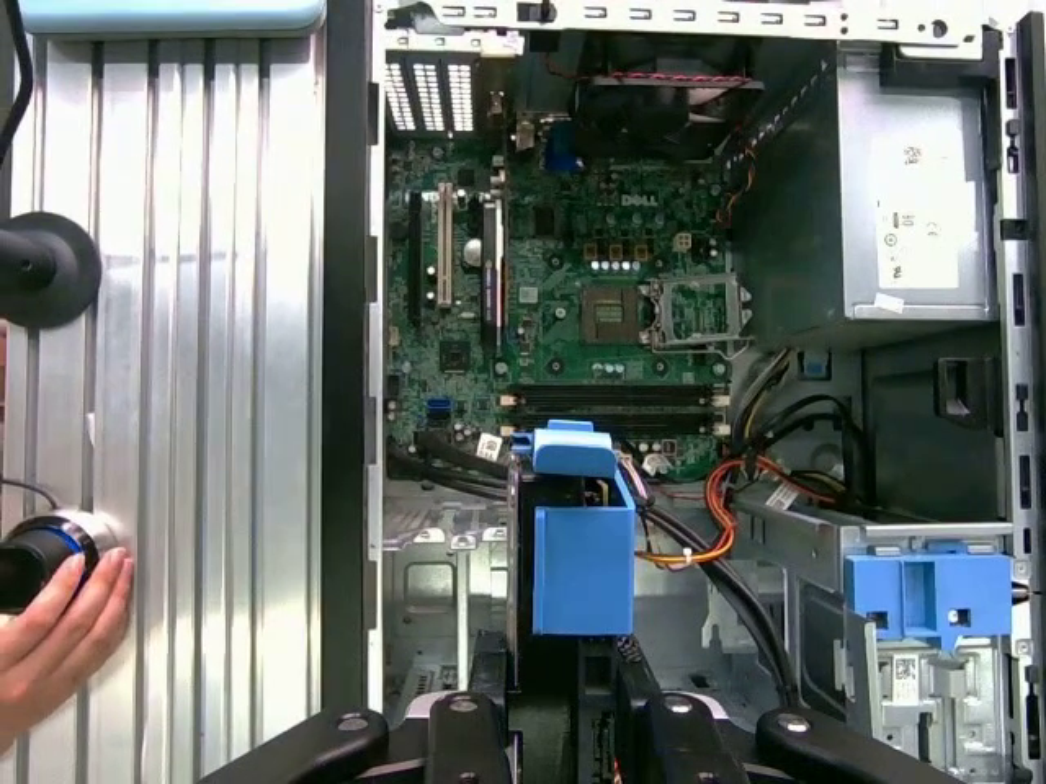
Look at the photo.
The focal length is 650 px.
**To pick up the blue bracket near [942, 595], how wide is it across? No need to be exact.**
around 43 mm

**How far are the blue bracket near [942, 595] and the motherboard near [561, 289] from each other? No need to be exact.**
around 289 mm

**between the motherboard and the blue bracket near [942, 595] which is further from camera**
the motherboard

